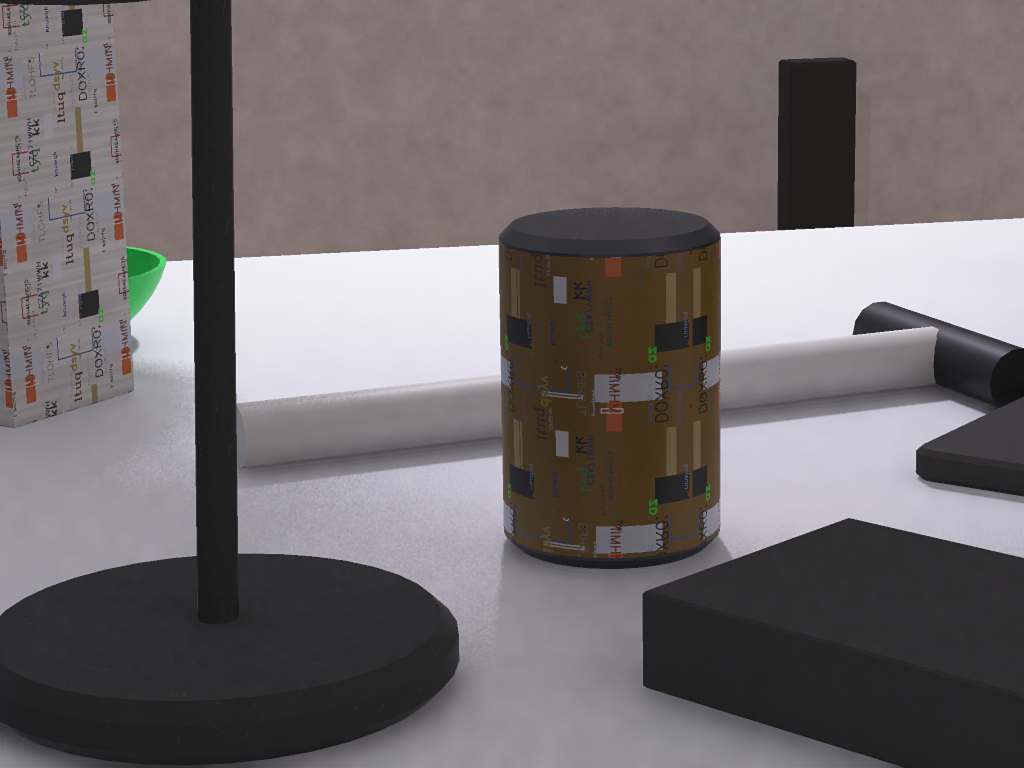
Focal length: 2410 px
Compute the depth of the can at <610, 385> in camera coordinates. Use m.
Answer:
0.775 m.
How far does the hammer at <746, 382> lie from the point of view of this shot (m)?
Answer:
0.988 m.
Point <804, 47> nearer to the lens than point <621, 243>? Reply YES or NO.
Answer:
NO.
What's the distance between the can at <610, 385> and point <976, 573> (m)?
Answer:
0.144 m.
Tell me the distance between the camera and point <641, 194>. Use m.
Answer:
4.201 m.
Report the depth value at point <787, 387>. Use m.
Answer:
0.996 m.
